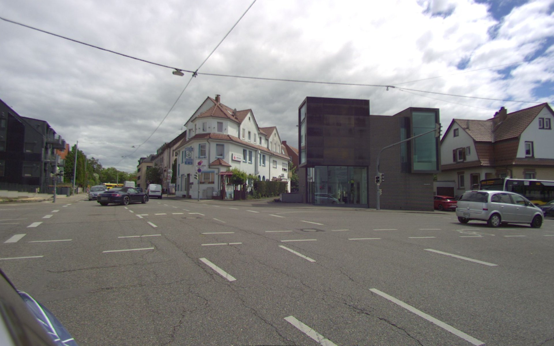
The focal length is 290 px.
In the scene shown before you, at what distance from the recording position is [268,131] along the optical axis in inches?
1992

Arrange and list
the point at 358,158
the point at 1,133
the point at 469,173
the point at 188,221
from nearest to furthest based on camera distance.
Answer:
1. the point at 188,221
2. the point at 358,158
3. the point at 469,173
4. the point at 1,133

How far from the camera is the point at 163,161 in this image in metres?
69.0

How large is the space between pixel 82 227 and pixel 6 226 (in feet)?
8.59

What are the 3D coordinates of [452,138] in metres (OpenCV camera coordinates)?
(21.67, -3.95, 34.73)

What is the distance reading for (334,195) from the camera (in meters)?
48.5

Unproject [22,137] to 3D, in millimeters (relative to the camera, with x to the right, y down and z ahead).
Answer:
(-32567, -4289, 37421)

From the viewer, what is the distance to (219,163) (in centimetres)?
3514

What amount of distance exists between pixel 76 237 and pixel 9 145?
41.2 metres

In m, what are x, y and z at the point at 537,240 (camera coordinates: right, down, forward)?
(8.11, 2.03, 8.80)

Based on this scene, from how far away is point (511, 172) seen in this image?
94.3 ft

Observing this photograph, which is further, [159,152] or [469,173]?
[159,152]

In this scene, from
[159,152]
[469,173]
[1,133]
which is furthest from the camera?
[159,152]

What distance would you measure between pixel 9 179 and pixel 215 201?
27.5m

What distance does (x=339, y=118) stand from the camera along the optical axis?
2666 centimetres

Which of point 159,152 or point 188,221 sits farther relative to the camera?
point 159,152

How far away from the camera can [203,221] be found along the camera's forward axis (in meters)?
11.0

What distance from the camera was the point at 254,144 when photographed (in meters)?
43.7

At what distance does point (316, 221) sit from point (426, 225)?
436cm

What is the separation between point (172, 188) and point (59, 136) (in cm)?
2154

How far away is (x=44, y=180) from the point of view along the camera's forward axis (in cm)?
4146

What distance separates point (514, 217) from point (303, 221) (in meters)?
9.37

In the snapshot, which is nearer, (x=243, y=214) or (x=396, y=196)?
(x=243, y=214)
